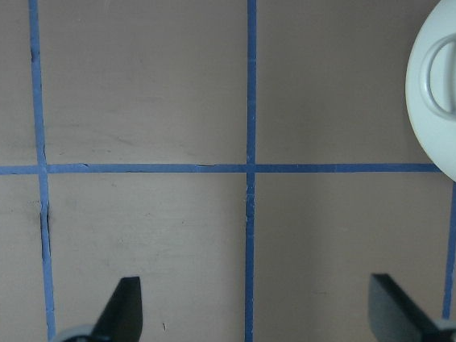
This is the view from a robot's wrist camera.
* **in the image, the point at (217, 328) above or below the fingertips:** below
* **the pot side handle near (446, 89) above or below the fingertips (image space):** above
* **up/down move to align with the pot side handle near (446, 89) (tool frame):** 92 mm up
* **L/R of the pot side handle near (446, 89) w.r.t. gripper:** right
